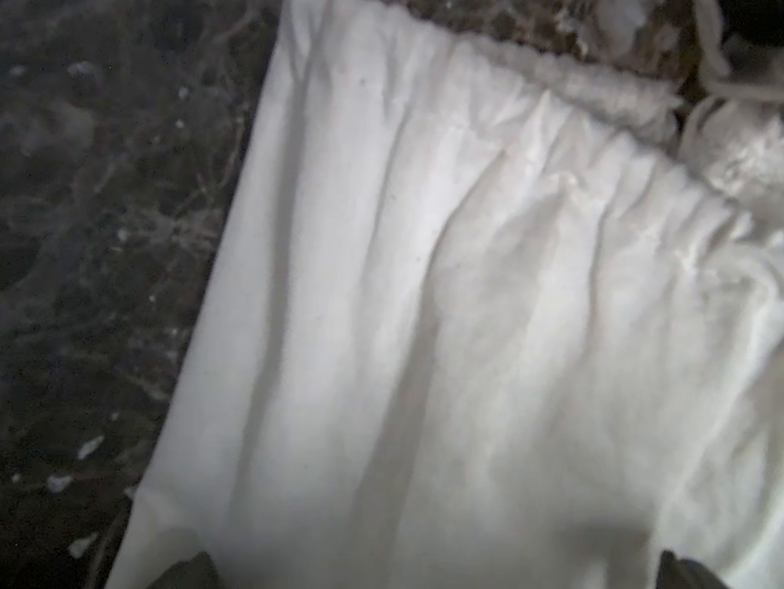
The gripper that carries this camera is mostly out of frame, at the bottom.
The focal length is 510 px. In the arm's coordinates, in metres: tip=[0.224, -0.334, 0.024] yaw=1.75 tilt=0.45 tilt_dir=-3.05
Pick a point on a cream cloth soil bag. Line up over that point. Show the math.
Cream cloth soil bag: pixel (524, 373)
Spot straight below the gripper: (433, 577)
Error right in the image: about 0.018 m
Error up in the image: about 0.036 m
Image right, in the arm's axes = (cos(yaw), sin(yaw)) = (cos(1.75), sin(1.75)) = (-0.178, 0.984)
Image up, in the arm's axes = (-sin(yaw), cos(yaw)) = (-0.984, -0.178)
Move = error right * image right + error up * image up = 0.018 * (-0.178, 0.984) + 0.036 * (-0.984, -0.178) = (-0.039, 0.011) m
Goal = tip + move = (0.224, -0.334) + (-0.039, 0.011) = (0.185, -0.323) m
Length of the move = sqrt((-0.039)^2 + 0.011^2) = 0.041 m
Lined up to begin with (within 0.02 m)? 0.041 >= 0.02, so no
